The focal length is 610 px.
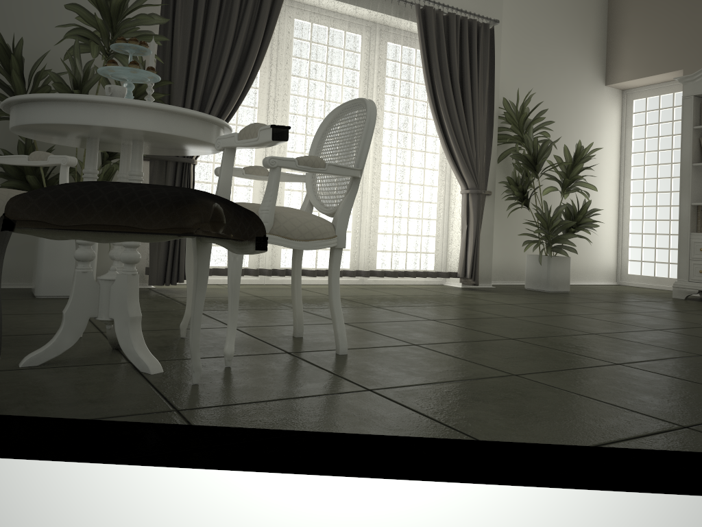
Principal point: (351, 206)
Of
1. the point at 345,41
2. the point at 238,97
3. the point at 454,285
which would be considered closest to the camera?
the point at 238,97

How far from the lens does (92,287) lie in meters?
2.01

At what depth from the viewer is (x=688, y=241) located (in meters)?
5.94

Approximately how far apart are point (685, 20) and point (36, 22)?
257 inches

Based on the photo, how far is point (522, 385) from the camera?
6.59 feet

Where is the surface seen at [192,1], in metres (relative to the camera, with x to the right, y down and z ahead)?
(-1.15, -1.49, 4.39)

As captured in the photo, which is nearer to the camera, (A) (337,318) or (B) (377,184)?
(A) (337,318)

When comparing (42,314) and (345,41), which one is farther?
(345,41)

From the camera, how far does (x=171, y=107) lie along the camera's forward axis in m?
1.82

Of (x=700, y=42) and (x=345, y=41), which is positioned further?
(x=700, y=42)

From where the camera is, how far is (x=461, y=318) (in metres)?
3.65

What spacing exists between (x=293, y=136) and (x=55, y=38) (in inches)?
72.6

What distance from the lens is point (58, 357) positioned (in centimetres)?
206

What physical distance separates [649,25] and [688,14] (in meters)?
0.47

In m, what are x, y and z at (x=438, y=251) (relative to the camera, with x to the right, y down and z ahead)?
(0.83, 0.43, 5.71)

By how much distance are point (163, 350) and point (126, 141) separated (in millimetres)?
786

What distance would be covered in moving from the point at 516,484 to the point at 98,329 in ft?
6.27

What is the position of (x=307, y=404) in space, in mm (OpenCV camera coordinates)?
(-119, 542, 1656)

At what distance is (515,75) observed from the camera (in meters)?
6.84

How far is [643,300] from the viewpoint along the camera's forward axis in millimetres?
5514

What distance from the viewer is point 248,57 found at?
4585 mm

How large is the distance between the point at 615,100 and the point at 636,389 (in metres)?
6.52

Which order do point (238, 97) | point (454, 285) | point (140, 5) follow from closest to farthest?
1. point (140, 5)
2. point (238, 97)
3. point (454, 285)
